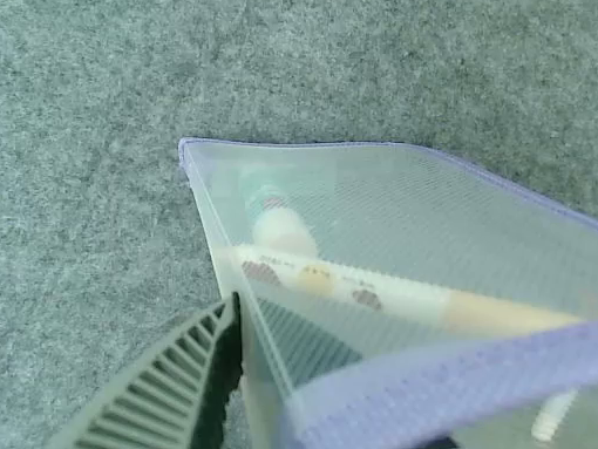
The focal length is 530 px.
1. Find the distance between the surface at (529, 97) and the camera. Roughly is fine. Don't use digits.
ten inches
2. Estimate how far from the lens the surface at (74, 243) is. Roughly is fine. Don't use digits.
nine inches
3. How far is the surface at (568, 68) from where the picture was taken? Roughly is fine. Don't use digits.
ten inches
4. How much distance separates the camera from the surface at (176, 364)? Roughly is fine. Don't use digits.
four inches
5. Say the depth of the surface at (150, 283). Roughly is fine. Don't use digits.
nine inches
